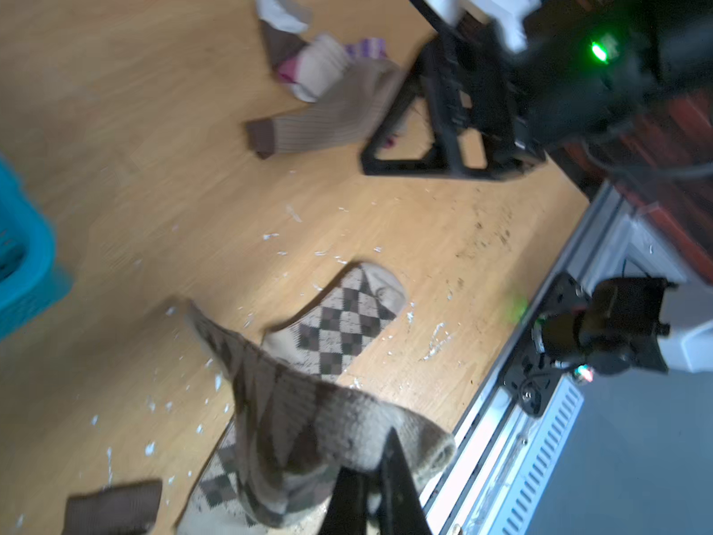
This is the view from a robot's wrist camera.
distance from camera to point (661, 78)?
Answer:
About 12.7 cm
Compute the depth of point (569, 208) in camera coordinates.
Answer:
About 49.6 cm
How far away does point (493, 480) sit from the point where this was shot?
Answer:
About 35.0 cm
am i right that point (8, 135) is further from camera than point (606, 475)
Write 1 for yes and 0 for no.
Answer:
0
What's the z-distance of point (215, 196) from the camera?
Answer:
About 34.1 cm
Could you estimate how far point (133, 31) is from the camera?
Answer:
About 35.8 cm
